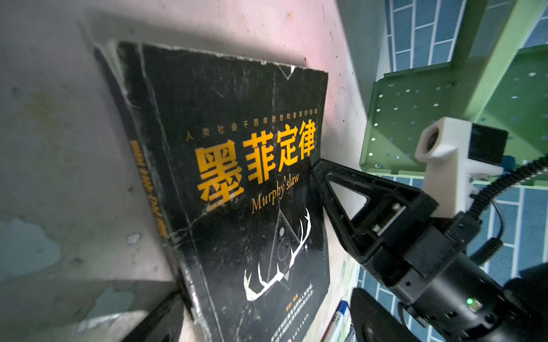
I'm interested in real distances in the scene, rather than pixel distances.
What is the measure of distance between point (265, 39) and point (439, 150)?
15.0cm

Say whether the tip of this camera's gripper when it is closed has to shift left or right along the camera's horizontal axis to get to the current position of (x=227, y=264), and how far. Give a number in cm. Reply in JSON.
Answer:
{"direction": "left", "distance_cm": 1.9}

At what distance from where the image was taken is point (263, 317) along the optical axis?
0.426 ft

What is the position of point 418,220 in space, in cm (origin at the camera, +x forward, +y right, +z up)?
(12.9, 10.3, -2.1)

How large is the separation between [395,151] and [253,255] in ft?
1.184

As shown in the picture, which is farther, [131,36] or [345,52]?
[345,52]

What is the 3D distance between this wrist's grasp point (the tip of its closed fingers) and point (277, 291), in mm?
54

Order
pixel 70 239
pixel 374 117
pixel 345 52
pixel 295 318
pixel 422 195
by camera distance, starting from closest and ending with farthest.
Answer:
pixel 70 239
pixel 422 195
pixel 295 318
pixel 345 52
pixel 374 117

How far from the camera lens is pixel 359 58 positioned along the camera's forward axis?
0.301 metres

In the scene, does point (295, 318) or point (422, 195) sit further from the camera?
point (295, 318)

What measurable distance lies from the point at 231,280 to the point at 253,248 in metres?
0.020

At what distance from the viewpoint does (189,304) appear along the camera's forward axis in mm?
92

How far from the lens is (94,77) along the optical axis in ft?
0.209

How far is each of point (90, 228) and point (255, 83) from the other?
8.8cm

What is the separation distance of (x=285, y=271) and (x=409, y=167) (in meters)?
0.325

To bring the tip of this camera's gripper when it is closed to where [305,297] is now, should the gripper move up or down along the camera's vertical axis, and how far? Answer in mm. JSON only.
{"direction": "down", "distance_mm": 48}

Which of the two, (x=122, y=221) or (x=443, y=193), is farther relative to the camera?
(x=443, y=193)

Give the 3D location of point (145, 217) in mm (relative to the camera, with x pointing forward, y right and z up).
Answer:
(81, -51, -12)

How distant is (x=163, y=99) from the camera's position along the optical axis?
0.205ft

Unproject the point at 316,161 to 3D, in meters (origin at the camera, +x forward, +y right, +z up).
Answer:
(0.168, 0.044, 0.021)

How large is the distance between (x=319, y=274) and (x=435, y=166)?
14.1 cm

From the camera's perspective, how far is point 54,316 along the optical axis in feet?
0.204

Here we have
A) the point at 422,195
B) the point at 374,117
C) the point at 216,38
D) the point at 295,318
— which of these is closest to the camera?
the point at 216,38

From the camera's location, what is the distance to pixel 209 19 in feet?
0.304

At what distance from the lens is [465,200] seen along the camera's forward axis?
13.8 centimetres

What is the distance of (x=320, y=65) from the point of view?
0.192 meters

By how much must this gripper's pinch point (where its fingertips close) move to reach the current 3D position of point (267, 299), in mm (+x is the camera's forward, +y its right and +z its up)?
(38, 1, -21)
